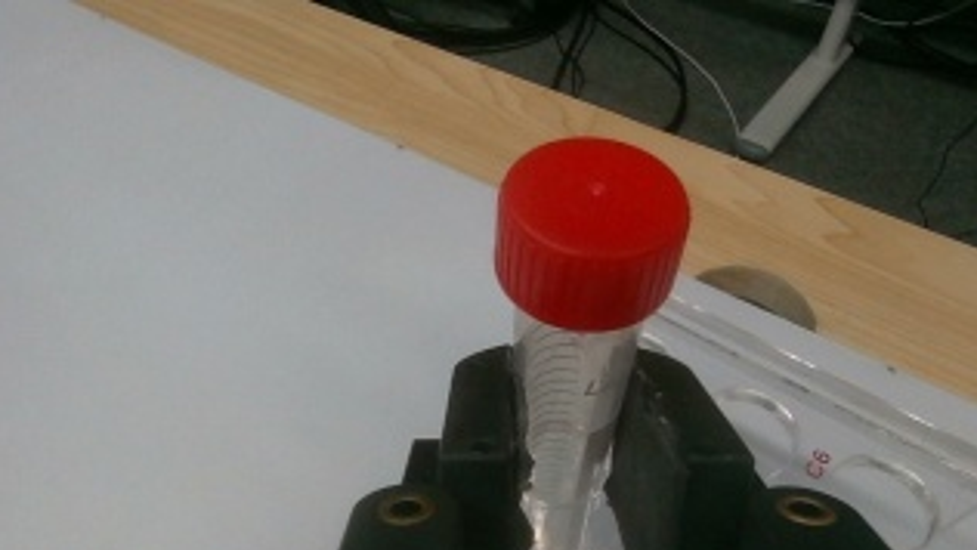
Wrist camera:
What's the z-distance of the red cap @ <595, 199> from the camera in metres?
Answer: 0.059
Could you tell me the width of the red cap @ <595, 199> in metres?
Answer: 0.016
